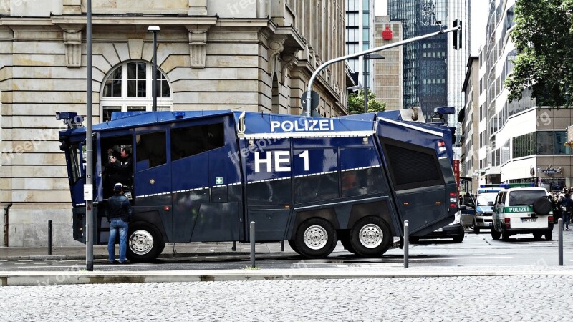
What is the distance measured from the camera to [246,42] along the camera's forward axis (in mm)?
30922

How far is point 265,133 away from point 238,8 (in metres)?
10.0

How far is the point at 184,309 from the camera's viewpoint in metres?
12.0

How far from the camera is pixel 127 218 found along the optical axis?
21.2 meters

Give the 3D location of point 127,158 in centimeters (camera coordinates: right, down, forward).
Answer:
(-361, -6, 2194)

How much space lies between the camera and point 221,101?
30.9 m

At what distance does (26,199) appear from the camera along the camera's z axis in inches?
1193

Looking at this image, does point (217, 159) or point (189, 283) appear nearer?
point (189, 283)

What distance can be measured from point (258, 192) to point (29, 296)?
861cm

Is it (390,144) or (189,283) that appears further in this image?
(390,144)

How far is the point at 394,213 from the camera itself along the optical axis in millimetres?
22219

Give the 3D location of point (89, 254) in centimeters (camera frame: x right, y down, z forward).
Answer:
(-378, 179, 1847)

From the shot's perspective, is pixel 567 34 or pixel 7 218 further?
pixel 567 34

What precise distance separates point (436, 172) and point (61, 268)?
8.82 metres

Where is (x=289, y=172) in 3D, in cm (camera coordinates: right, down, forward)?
(7, 25, 2197)

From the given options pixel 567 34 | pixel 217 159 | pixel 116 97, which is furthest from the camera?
pixel 567 34

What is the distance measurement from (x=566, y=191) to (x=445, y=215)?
26681mm

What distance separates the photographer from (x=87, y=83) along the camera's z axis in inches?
773

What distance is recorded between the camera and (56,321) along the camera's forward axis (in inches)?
430

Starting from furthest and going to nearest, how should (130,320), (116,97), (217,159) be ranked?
(116,97) → (217,159) → (130,320)

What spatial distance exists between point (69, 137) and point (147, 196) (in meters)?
2.39

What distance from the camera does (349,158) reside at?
22141 millimetres

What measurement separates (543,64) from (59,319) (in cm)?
3092
